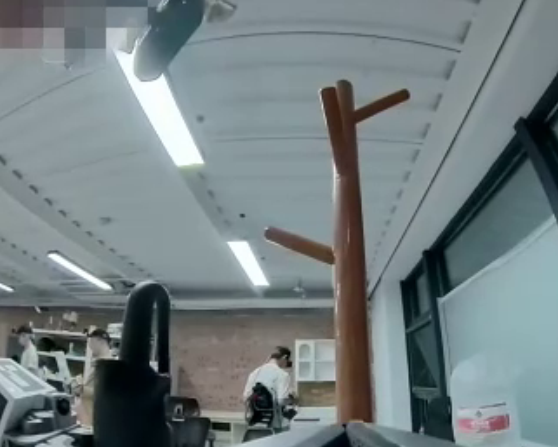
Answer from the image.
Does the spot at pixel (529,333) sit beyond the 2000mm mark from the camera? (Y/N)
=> N
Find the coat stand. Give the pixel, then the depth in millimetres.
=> (348,253), 253mm
